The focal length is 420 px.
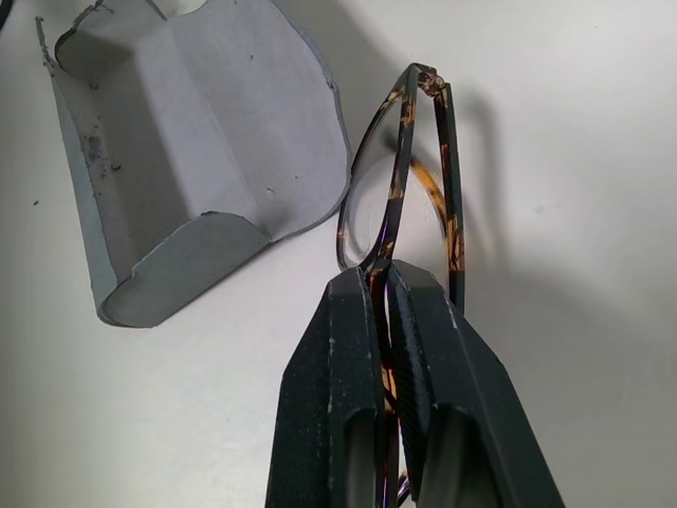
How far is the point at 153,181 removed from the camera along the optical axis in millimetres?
176

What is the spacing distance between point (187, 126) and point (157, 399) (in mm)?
113

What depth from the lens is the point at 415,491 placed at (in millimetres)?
66

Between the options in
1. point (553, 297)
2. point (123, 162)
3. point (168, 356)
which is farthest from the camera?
point (123, 162)

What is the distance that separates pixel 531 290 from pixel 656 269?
0.031 meters

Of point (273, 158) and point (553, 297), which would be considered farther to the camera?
point (273, 158)

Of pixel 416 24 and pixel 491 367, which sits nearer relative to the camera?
pixel 491 367

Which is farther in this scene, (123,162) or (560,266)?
(123,162)

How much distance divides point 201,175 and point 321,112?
0.180ft

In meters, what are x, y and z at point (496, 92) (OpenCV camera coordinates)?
(0.052, -0.051, 0.135)

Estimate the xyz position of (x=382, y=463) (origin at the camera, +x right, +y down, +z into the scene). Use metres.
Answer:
(0.007, 0.033, 0.064)

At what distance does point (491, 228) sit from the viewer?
0.120 meters

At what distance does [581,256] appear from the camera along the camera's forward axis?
0.366 ft

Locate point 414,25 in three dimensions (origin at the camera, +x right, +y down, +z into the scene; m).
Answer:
(0.029, -0.084, 0.157)

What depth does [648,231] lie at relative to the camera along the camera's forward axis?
10.9 cm

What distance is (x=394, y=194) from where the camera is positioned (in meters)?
0.097

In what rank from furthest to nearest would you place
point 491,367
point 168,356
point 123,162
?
point 123,162 → point 168,356 → point 491,367

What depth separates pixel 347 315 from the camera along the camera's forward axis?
2.88 inches

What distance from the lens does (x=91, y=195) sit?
0.486 ft

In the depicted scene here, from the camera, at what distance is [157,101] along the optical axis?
19.4 centimetres

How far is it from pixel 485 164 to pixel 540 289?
0.041 metres

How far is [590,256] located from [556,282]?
0.037 feet

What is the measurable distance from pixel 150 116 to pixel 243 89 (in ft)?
0.161
